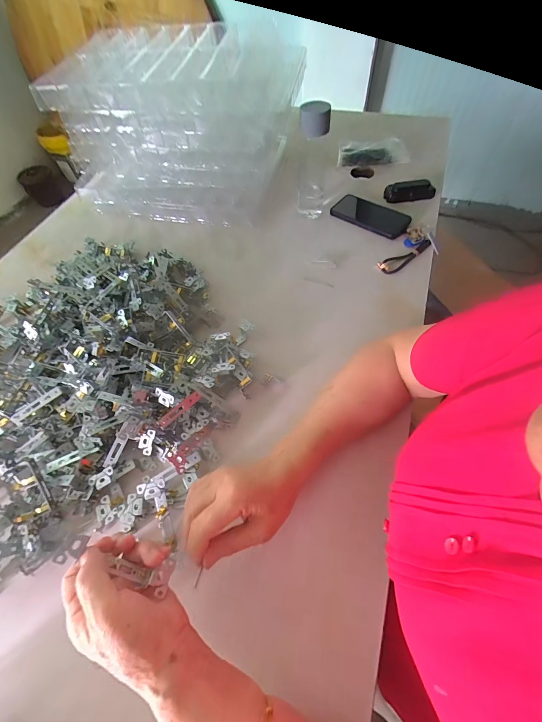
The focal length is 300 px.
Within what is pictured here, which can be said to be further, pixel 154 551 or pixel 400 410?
pixel 400 410

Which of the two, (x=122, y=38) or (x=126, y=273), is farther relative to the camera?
(x=122, y=38)

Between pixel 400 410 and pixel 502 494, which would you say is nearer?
pixel 502 494

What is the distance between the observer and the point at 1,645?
0.340 m

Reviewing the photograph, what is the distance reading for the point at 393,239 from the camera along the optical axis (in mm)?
651

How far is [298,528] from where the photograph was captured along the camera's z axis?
0.424 meters

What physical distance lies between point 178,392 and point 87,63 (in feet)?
2.296

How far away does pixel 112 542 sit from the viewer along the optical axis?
0.300 metres

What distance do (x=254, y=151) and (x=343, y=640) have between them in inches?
30.96

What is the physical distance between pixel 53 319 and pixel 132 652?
1.631 ft

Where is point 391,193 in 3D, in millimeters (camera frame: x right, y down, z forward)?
(291, -404, 726)

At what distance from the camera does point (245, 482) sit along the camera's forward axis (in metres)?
0.310

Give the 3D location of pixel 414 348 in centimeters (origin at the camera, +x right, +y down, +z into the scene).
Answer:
(17.2, -1.5, 36.0)

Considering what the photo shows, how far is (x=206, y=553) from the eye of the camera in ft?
0.956

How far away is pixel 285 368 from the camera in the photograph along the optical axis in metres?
0.490

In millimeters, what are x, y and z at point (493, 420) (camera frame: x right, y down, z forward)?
(180, 48, 242)

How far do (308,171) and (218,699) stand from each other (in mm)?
938

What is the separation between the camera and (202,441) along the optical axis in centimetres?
42.4

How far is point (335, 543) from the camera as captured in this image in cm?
41.3

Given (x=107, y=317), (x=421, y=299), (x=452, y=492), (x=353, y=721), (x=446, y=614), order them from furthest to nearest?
(x=421, y=299) > (x=107, y=317) > (x=353, y=721) > (x=452, y=492) > (x=446, y=614)

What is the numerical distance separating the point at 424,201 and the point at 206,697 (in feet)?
2.978

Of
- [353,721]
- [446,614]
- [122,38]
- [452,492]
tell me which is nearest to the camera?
[446,614]

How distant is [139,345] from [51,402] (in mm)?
151
